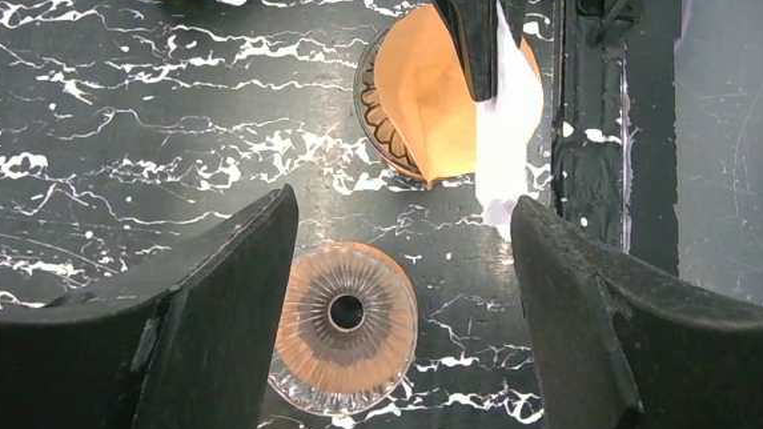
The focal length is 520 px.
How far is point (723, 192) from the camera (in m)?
0.530
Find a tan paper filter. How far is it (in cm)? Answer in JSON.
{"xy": [421, 84], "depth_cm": 36.4}
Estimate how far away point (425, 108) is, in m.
0.374
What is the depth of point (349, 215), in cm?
51.0
